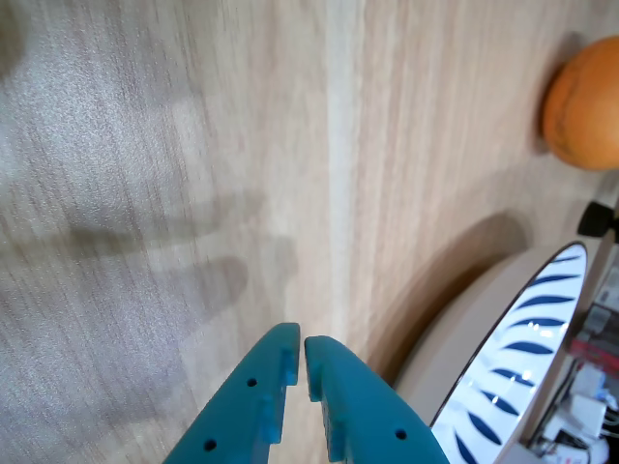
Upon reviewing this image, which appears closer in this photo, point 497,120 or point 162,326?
point 162,326

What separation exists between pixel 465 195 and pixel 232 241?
17.8 cm

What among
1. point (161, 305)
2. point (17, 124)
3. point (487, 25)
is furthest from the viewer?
point (487, 25)

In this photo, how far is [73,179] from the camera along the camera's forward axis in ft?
0.305

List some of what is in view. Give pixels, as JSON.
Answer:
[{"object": "single orange", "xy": [583, 104]}]

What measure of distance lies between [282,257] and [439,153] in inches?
4.58

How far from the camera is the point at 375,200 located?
0.174 meters

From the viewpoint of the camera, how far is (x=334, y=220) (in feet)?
0.525

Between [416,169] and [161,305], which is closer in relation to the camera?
[161,305]

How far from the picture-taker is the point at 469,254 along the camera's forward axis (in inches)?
10.40

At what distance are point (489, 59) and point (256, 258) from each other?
0.179 metres

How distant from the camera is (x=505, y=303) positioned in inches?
8.54

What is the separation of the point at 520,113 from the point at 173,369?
0.274 meters

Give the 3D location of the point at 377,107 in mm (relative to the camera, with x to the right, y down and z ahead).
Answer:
(43, -66, 152)

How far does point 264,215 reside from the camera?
0.135m

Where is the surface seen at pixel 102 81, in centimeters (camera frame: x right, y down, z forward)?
(-4.8, -4.6, 8.9)

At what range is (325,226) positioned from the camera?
0.158 m

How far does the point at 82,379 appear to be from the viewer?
0.113 m
